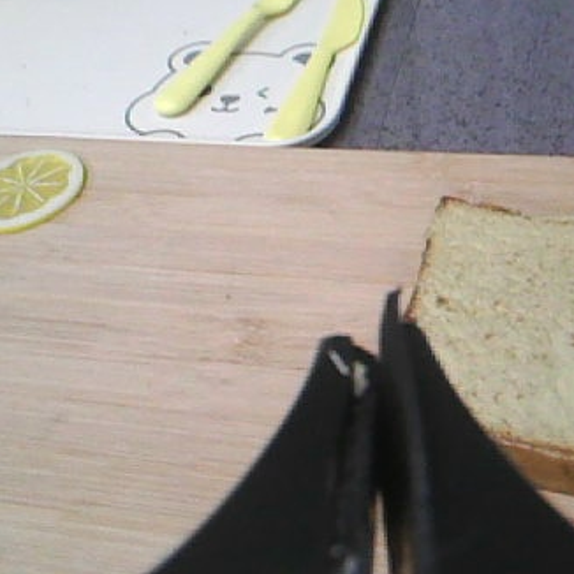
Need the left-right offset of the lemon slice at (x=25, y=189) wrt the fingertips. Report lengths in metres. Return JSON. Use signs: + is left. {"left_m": 0.167}
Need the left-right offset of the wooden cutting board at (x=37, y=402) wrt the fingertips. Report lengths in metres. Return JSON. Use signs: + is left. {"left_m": 0.127}
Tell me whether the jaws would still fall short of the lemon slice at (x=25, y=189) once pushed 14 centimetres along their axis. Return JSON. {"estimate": true}
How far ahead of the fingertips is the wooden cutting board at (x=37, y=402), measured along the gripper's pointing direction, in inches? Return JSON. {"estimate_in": 7.2}
